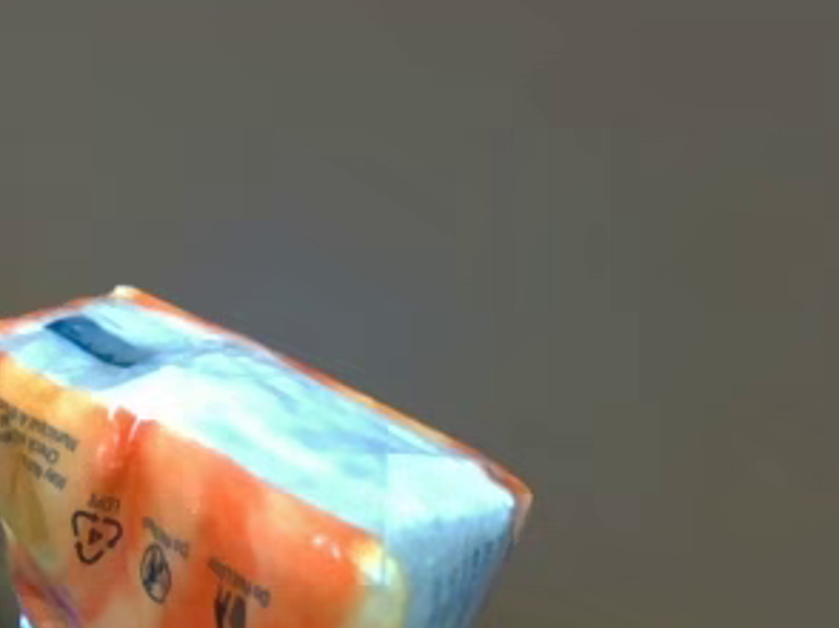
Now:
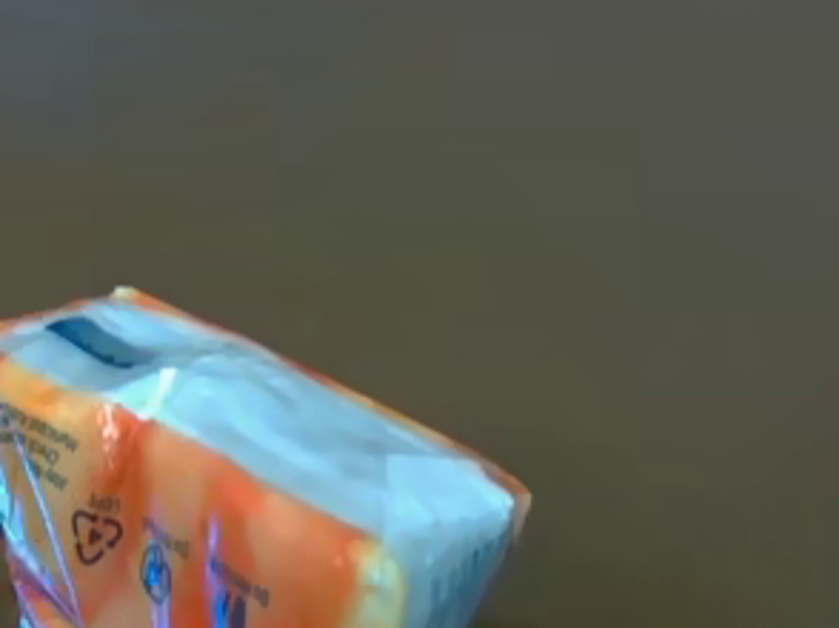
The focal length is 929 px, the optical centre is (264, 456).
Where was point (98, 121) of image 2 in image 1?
hidden
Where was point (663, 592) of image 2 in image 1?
out of view
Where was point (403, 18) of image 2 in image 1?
[580, 530]
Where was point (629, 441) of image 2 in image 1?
out of view
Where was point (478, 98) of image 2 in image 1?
[616, 583]
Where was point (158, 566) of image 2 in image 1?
moved
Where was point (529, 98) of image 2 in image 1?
[649, 593]
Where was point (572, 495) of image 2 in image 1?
out of view
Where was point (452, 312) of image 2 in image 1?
out of view
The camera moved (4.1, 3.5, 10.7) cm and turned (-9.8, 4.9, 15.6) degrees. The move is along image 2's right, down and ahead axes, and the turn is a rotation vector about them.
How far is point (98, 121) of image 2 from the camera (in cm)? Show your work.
Match in image 1: hidden, so can't triangulate
Depth by eye ≈ 19.5 cm
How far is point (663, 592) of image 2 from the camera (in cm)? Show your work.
Match in image 1: out of view, so can't triangulate
Depth by eye ≈ 30.4 cm
